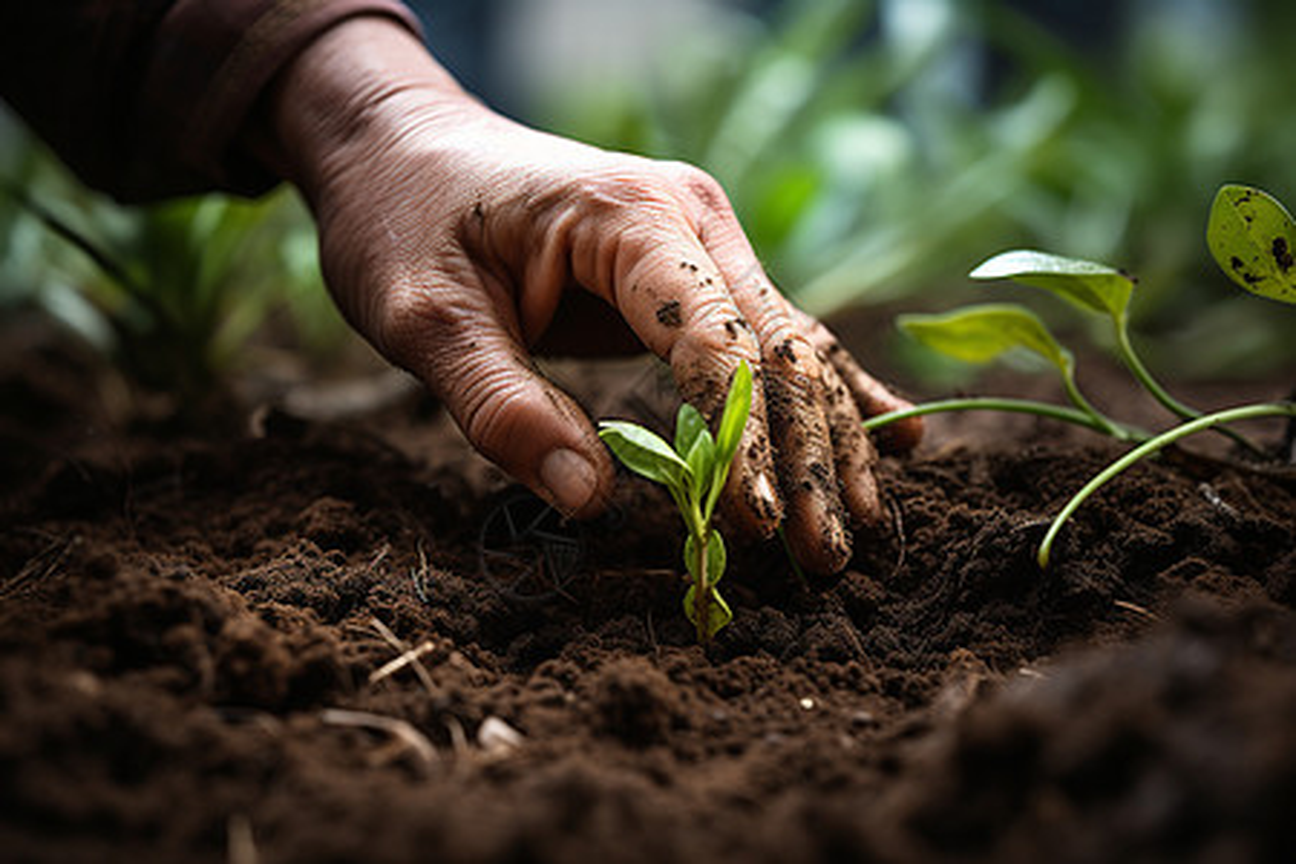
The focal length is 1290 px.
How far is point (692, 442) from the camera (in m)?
0.317
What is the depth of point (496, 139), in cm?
38.6
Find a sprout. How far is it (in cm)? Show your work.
Location: (692, 488)
Endpoints: (684, 404), (707, 640)
Size in pixels = √((707 - 684)² + (640 - 404)²) = 237 px
Physical size ≈ 5.8 cm
Depth = focal length × physical size / size in pixels = 1290 × 5.8 / 237 = 31.6 cm
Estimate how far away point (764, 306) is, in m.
0.361
